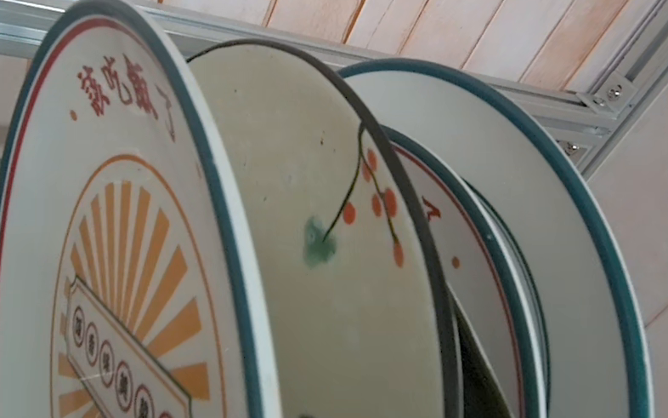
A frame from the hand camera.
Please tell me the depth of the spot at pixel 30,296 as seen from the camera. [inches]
7.3 in

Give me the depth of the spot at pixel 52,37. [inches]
5.9 in

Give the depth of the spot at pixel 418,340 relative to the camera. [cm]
12.2 cm

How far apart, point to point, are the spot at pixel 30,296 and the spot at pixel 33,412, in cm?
3.5 cm

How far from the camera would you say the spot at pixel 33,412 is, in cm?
18.7 cm

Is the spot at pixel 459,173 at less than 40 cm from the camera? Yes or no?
Yes

